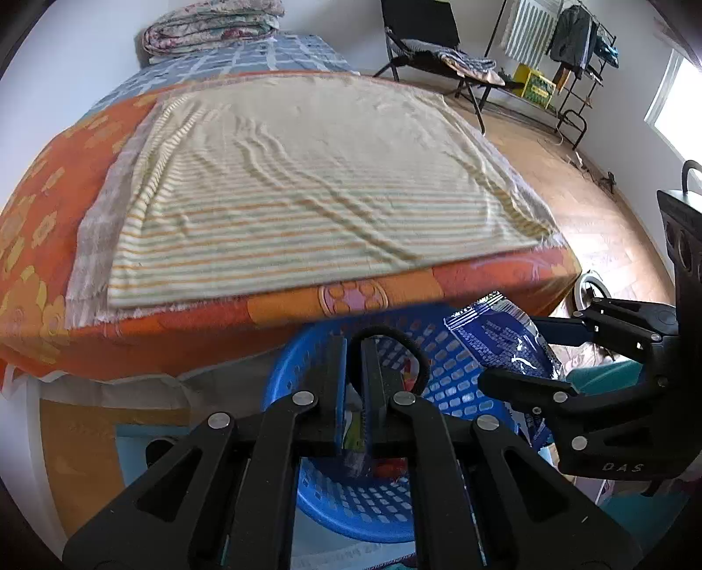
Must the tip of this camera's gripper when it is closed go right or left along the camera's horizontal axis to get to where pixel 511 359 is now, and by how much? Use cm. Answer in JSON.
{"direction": "right", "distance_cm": 8.7}

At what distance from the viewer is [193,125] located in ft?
0.97

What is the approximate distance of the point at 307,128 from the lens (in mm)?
322

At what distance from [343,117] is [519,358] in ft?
1.26

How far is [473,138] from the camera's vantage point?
0.43 metres

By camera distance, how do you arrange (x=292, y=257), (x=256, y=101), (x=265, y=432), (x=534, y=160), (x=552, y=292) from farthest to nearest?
(x=534, y=160), (x=256, y=101), (x=552, y=292), (x=292, y=257), (x=265, y=432)

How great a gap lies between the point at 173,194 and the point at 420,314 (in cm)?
29.5

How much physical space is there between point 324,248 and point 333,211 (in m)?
0.04

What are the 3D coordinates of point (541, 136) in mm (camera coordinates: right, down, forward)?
(1629, -1213, 1671)

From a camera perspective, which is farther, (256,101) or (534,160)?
(534,160)

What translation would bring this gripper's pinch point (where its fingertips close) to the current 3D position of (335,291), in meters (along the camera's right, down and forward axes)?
(-0.013, -0.023, 0.077)

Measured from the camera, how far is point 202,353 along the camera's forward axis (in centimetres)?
23.8

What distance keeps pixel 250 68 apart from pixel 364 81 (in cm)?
39.7

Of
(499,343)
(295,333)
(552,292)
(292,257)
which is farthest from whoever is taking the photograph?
(552,292)

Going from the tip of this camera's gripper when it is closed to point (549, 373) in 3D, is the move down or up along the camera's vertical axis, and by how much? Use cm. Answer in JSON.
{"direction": "down", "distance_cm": 2.3}

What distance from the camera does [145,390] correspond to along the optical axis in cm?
37.5

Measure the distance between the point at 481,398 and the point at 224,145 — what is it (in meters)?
0.43

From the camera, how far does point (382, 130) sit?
1.160ft

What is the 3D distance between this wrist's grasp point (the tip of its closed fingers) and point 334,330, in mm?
158

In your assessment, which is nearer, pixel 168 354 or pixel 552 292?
pixel 168 354

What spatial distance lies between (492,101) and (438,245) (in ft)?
7.93

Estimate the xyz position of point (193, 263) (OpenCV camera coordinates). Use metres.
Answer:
(-0.129, -0.011, 0.193)

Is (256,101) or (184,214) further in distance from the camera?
(256,101)

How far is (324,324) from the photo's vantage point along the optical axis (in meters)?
0.26

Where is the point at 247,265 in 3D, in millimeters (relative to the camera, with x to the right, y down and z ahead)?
(-82, -9, 202)

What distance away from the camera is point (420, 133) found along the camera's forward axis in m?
0.38

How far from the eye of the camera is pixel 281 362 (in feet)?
0.72
